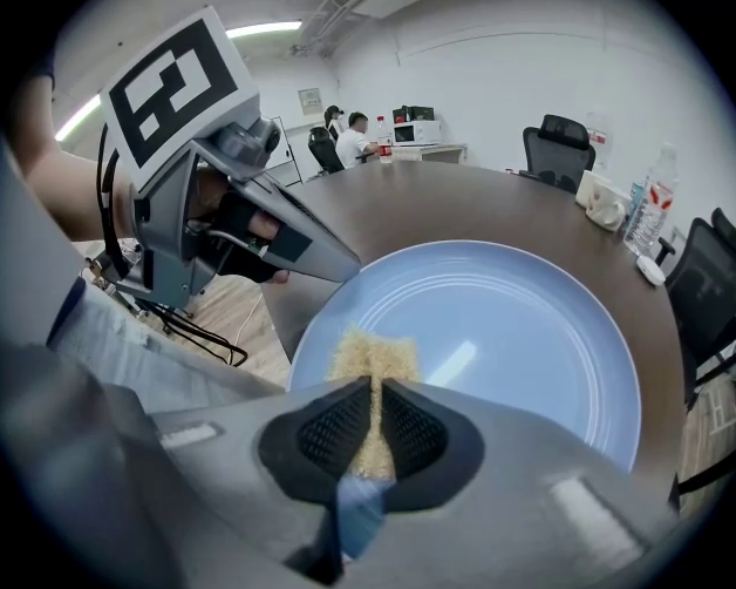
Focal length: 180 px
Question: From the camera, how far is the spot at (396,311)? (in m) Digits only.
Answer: 0.162

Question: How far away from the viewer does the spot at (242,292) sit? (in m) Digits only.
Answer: 1.588

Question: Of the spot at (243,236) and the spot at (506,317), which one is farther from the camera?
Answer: spot at (506,317)

